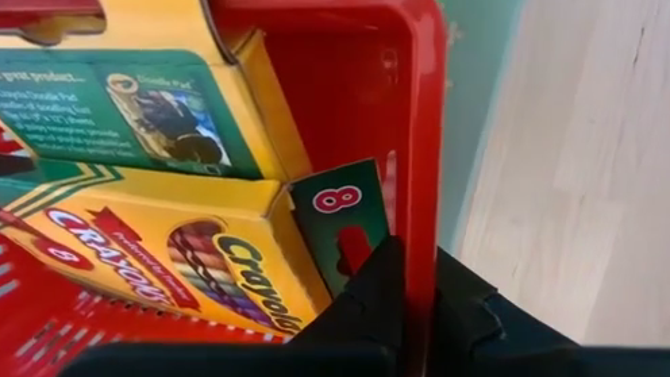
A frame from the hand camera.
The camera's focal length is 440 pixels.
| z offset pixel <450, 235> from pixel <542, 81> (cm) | 4.4 |
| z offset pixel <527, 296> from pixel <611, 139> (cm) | 4.1 |
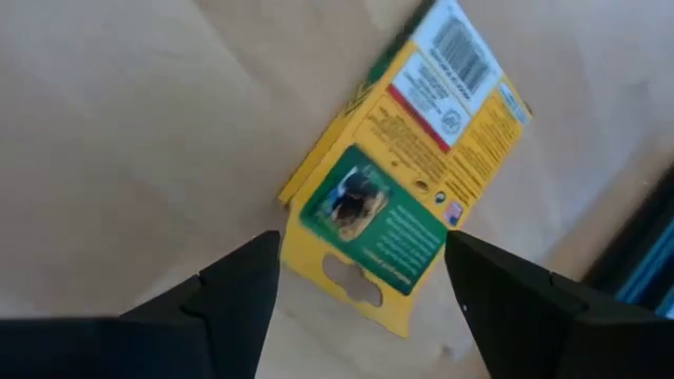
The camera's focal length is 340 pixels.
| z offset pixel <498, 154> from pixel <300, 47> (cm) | 3.7 |
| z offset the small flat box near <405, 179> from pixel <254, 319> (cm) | 5.0 |
